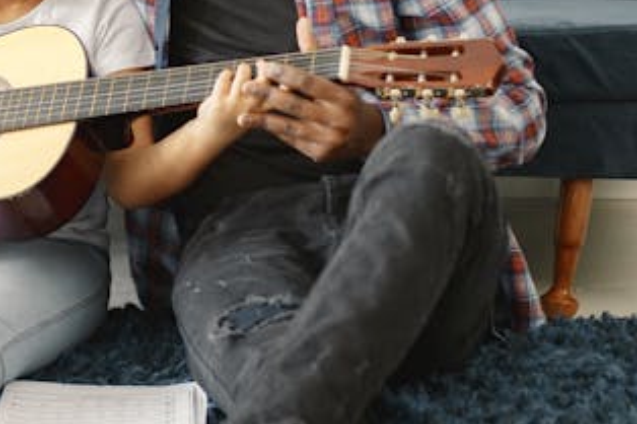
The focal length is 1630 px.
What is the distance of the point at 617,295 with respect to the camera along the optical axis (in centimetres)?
241

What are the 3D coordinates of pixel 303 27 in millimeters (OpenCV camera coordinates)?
(-15, -187, 1653)

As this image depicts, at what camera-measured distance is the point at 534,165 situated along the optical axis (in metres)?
2.31

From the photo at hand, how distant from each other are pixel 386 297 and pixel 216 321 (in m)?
0.29

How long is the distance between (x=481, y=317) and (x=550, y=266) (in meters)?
0.94

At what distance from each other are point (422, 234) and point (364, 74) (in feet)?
0.69

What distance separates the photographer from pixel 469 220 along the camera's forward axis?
4.92 feet

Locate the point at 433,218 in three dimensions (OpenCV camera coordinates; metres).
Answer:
(0.10, 0.00, 1.42)

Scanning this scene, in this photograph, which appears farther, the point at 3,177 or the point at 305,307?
the point at 3,177

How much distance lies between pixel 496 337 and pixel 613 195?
114cm

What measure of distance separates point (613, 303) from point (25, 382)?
95 centimetres

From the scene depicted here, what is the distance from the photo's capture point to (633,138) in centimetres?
228

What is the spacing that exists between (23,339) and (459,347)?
45 centimetres

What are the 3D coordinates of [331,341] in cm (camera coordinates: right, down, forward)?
(1, 11, 134)

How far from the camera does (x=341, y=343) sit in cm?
134

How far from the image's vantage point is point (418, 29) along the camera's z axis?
5.95ft

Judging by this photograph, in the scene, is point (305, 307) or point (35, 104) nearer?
point (305, 307)

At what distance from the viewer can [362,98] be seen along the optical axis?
1.70 m

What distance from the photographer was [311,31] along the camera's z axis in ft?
5.64

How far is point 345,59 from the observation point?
1.56 metres

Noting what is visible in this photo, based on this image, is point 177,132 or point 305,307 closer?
point 305,307
